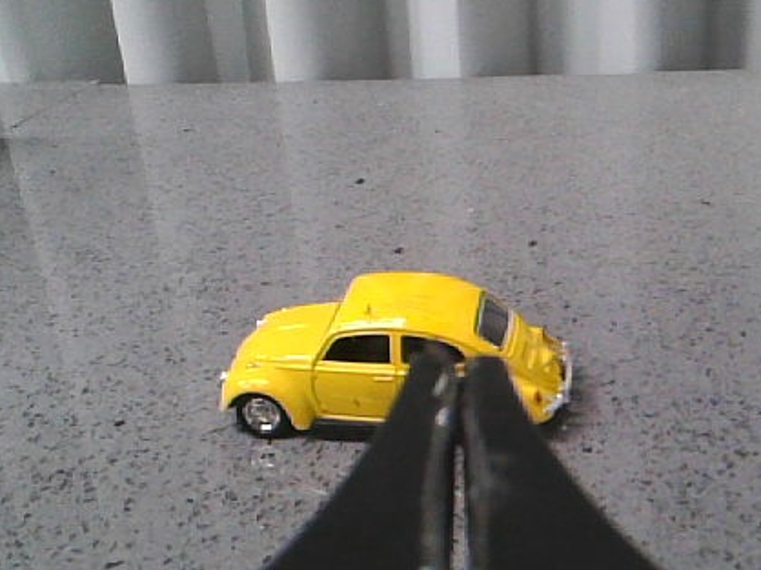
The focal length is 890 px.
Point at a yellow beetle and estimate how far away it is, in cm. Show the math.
Location: (314, 363)
Edge pixels: (233, 359), (560, 342)
Size in the image = √((560 − 233)² + (359 − 342)²) = 327 px
Physical size ≈ 10.5 cm
Distance from the camera = focal length × physical size / size in the image = 890 × 10.5 / 327 = 28.6 cm
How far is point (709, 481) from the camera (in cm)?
24.9
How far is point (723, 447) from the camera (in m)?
0.26
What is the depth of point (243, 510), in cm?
24.9
